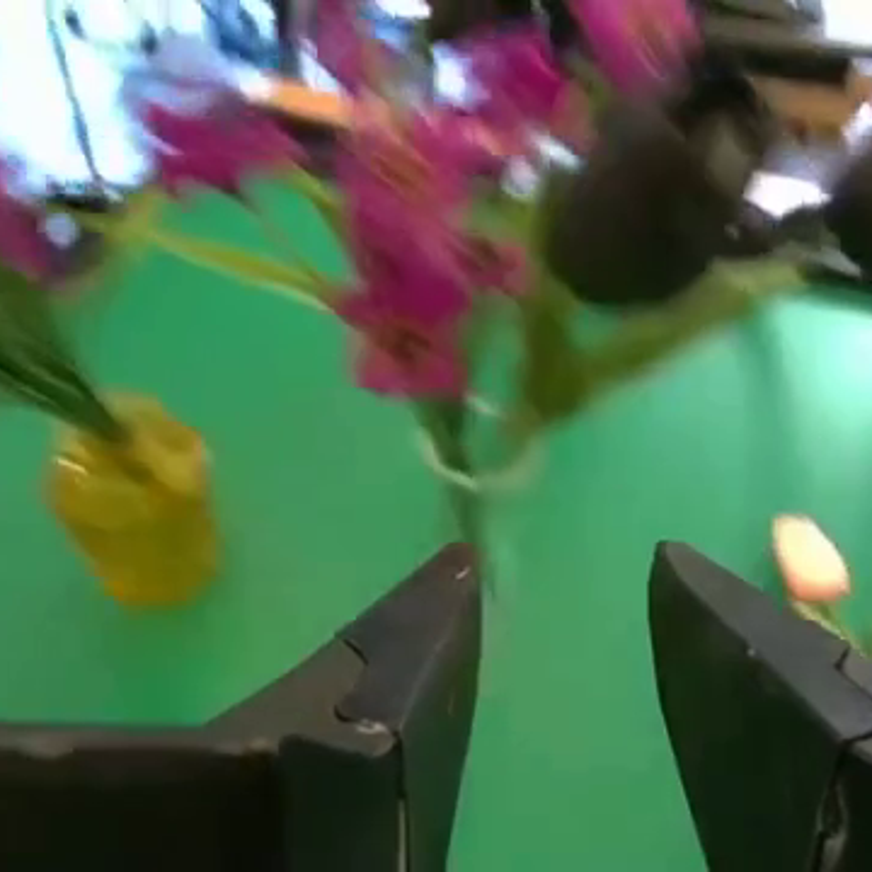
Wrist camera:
Q1. Please report the left/right offset of the pink tulip bud near column 810, row 558 from the gripper. Report lengths in centimetres.
A1. right by 17.3

Q2. What is the remaining forward travel for the fingers to reach the pink tulip bud near column 810, row 558? Report lengths in centimetres. Digits only.
A2. 29.4

